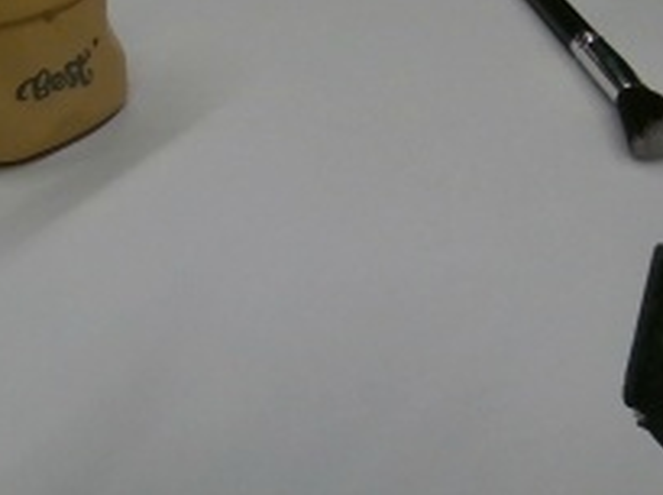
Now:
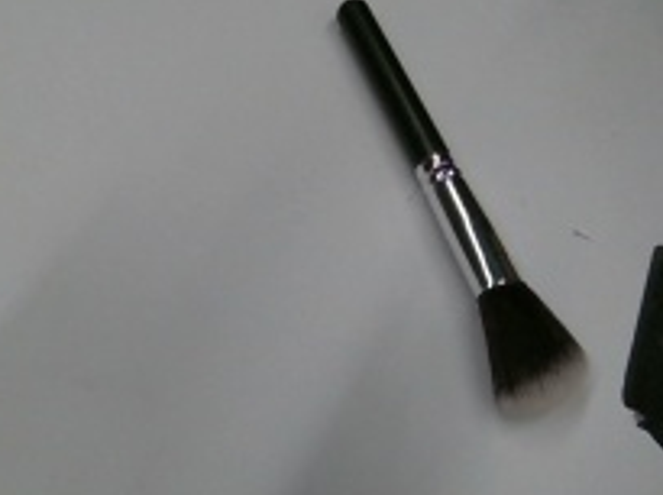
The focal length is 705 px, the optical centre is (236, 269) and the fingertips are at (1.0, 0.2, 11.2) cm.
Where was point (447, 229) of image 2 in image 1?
[593, 70]
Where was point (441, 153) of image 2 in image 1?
[590, 31]
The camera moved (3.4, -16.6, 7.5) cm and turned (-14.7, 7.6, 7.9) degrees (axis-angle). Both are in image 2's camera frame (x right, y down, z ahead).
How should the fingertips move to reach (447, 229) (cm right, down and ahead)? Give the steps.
Same point in image 1: (593, 70)
Lens distortion: small
Corrected for the turn = (593, 70) rotated by (14.7, -7.6, -7.9) degrees = (472, -173)
Parallax in y = -173 - 229 = -402 px
Pixels from centre = -173 - 269 = -442 px
Depth = (focal length * move down - pixels from centre * move ahead) / parallax = (705 * (-16.6) - (-442) * 7.5) / (-402) = (-11703 - (-3315)) / (-402) = -8388 / (-402) = 20.9 cm
Right of the camera = (x - centre x) * depth / focal length = (447 - 236) * 20.9 / 705 = 6.3 cm
Down from the camera = (y - centre y) * depth / focal length = (229 - 269) * 20.9 / 705 = -1.2 cm
From the fingertips = (right, down, depth) - fingertips = (6.3, -1.2, 20.9) - (1.0, 0.2, 11.2) = (5.3, -1.4, 9.7) cm
Is that point where the fingertips would close? no
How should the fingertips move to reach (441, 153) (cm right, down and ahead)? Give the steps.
Same point in image 1: (590, 31)
Lens distortion: small
Corrected for the turn = (590, 31) rotated by (14.7, -7.6, -7.9) degrees = (468, -220)
Parallax in y = -220 - 153 = -373 px
Pixels from centre = -220 - 269 = -489 px
Depth = (focal length * move down - pixels from centre * move ahead) / parallax = (705 * (-16.6) - (-489) * 7.5) / (-373) = (-11703 - (-3667.5)) / (-373) = -8035.5 / (-373) = 21.5 cm
Right of the camera = (x - centre x) * depth / focal length = (441 - 236) * 21.5 / 705 = 6.3 cm
Down from the camera = (y - centre y) * depth / focal length = (153 - 269) * 21.5 / 705 = -3.5 cm
From the fingertips = (right, down, depth) - fingertips = (6.3, -3.5, 21.5) - (1.0, 0.2, 11.2) = (5.3, -3.7, 10.3) cm
Is that point where the fingertips would close? no
